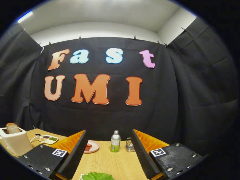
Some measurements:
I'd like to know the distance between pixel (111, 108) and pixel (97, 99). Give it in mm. The distance is about 170 mm.
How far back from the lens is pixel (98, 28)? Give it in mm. Maybe 1172 mm.
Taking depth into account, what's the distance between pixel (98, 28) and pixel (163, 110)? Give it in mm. Around 1726 mm, point to point.
